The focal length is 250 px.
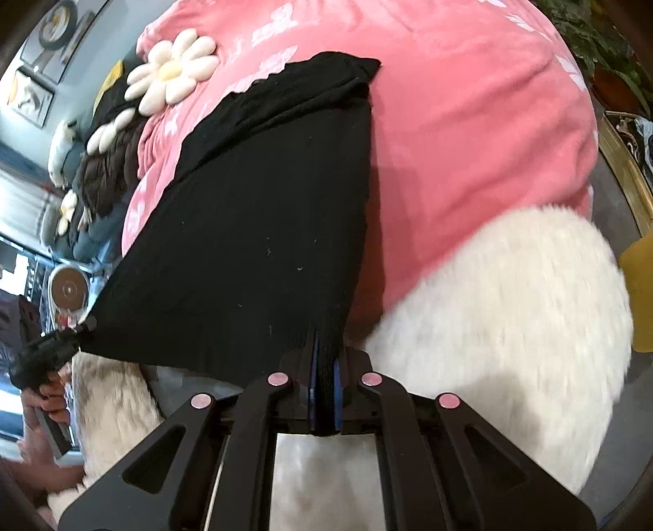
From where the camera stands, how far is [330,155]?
0.235 metres

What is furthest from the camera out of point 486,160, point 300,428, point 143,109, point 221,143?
point 143,109

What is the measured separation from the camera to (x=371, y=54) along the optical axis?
32.8 centimetres

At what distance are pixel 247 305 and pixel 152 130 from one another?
3.471 feet

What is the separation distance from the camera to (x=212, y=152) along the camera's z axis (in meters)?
0.322

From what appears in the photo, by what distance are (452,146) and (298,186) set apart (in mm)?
175

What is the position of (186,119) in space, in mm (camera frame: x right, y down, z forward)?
(-455, -477, 630)

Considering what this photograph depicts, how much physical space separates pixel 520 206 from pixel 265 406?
0.875 feet

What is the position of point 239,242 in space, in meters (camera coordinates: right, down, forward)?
(-0.083, -0.023, 0.233)

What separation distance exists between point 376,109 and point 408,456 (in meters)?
0.347

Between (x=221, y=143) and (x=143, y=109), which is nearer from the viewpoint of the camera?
(x=221, y=143)

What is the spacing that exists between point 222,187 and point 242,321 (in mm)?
170

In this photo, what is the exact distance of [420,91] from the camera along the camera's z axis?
265 mm

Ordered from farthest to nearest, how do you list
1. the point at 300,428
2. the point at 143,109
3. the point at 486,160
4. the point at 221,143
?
the point at 143,109 > the point at 221,143 > the point at 486,160 > the point at 300,428

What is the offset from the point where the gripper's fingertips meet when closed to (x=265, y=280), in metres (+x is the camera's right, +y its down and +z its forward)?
(-0.051, -0.024, 0.080)

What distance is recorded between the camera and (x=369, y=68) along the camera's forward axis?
0.296m

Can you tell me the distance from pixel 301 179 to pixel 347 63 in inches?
9.71

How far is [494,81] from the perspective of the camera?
0.691 feet

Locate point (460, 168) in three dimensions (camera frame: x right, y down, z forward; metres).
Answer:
(0.141, -0.101, 0.222)

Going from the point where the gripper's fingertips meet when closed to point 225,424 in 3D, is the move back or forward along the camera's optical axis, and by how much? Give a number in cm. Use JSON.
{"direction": "back", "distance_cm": 6.7}

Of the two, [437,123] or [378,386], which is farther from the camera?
[437,123]

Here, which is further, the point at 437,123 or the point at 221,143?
the point at 221,143

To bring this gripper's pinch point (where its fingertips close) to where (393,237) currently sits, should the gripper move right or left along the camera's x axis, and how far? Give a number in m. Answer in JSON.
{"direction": "right", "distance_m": 0.065}

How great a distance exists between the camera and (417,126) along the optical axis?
252 millimetres

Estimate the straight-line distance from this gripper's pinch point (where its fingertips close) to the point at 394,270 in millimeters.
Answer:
121

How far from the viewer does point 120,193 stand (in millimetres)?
881

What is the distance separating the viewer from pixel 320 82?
0.293 metres
